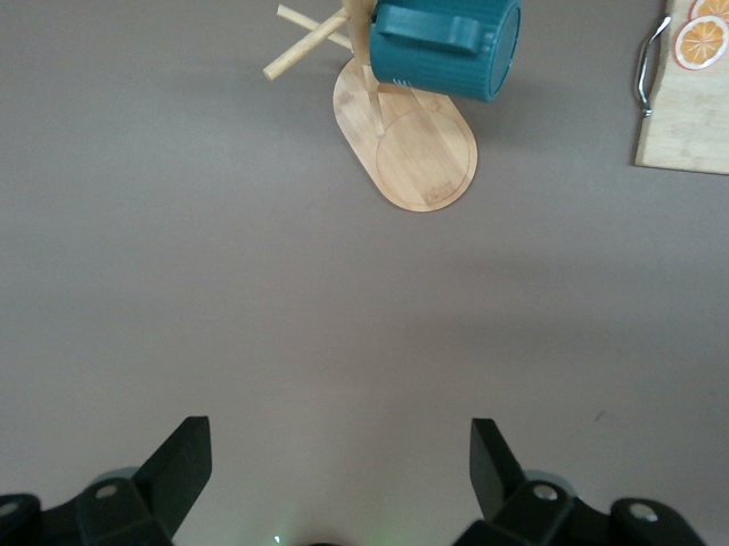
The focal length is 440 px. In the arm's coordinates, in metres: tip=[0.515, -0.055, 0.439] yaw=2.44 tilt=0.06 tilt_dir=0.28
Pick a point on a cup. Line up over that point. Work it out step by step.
Cup: at (444, 47)
Spot straight below the gripper: (372, 277)
Gap right in the picture ≈ 0.062 m
Gap up in the picture ≈ 0.201 m
Picture right, in the arm's axes = (cos(yaw), sin(yaw)) = (cos(2.44), sin(2.44)) = (-0.764, 0.645)
Picture up, in the arm's axes = (-sin(yaw), cos(yaw)) = (-0.645, -0.764)
Move = gap right × picture right + gap up × picture up = 0.062 × (-0.764, 0.645) + 0.201 × (-0.645, -0.764) = (-0.177, -0.114) m
Target = tip + move = (0.515, -0.055) + (-0.177, -0.114) = (0.338, -0.169) m
Distance to move = √((-0.177)² + (-0.114)²) = 0.211 m
Lined up to begin with (within 0.02 m)? 0.211 ≥ 0.02, so no
